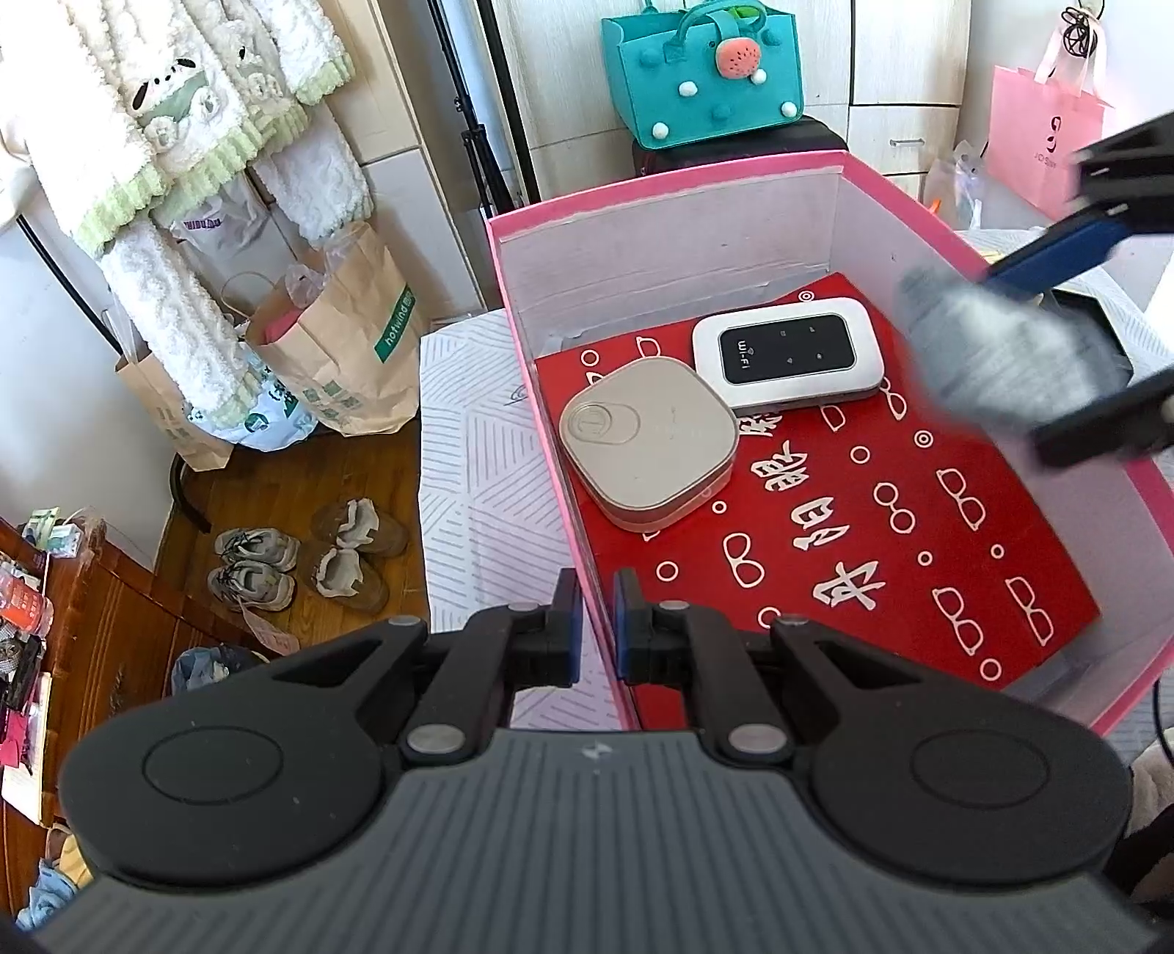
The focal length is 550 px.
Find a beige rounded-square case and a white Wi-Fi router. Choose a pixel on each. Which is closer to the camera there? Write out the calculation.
Beige rounded-square case: pixel (650, 439), depth ≈ 24.8 cm
White Wi-Fi router: pixel (789, 352), depth ≈ 27.4 cm
Depths: 24.8 < 27.4
Closer: beige rounded-square case
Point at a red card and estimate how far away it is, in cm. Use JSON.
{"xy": [843, 514], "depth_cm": 23.3}
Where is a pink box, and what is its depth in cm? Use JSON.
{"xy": [660, 195], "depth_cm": 26.0}
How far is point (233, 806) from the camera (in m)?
0.041
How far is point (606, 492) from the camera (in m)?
0.238
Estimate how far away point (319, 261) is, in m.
0.899
